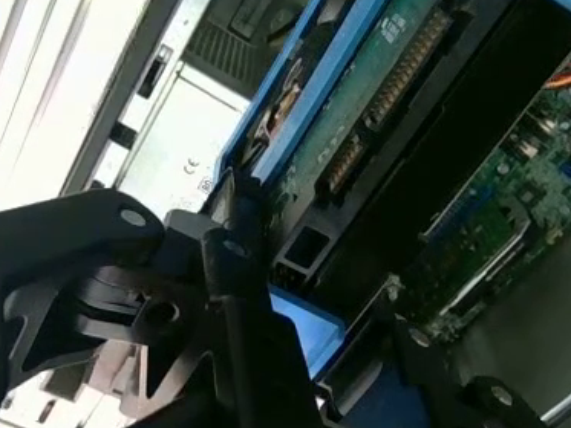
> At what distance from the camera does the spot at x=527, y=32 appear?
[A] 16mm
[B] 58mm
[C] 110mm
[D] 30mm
C
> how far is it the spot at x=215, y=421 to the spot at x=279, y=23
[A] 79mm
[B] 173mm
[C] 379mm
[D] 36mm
C
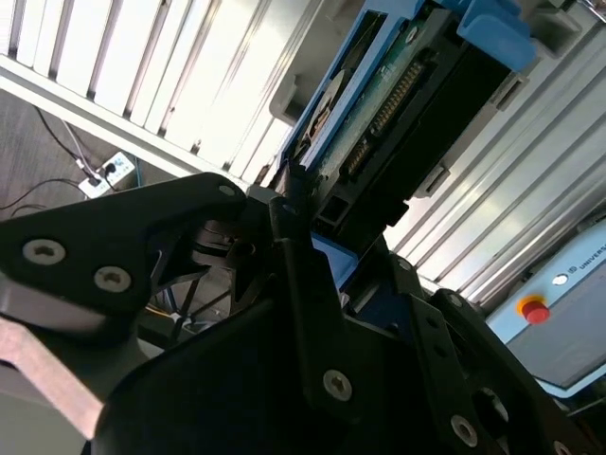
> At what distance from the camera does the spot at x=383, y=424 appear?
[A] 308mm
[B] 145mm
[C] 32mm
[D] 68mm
D
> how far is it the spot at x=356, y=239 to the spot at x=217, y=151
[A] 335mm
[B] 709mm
A
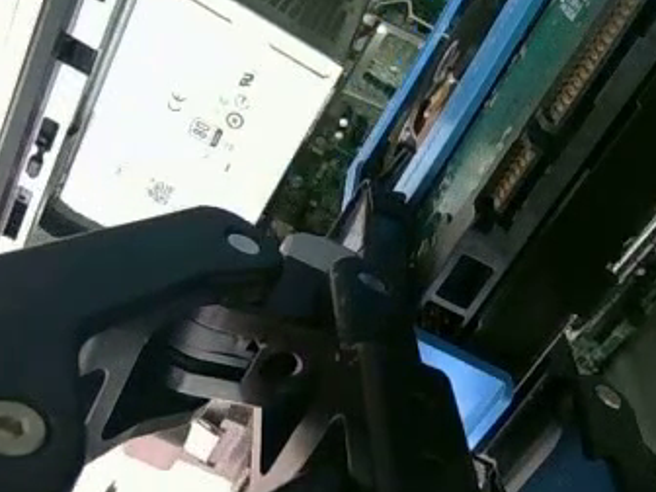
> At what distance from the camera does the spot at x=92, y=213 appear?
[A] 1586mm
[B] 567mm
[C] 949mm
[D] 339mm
D
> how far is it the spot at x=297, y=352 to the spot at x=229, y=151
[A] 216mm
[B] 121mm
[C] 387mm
A
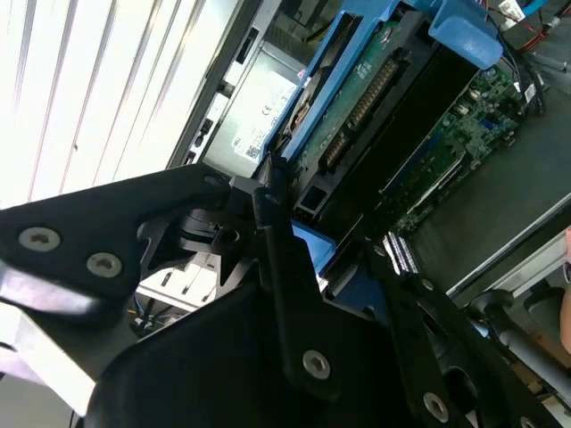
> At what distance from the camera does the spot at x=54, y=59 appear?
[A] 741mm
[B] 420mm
B
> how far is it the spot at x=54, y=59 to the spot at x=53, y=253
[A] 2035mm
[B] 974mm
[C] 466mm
C
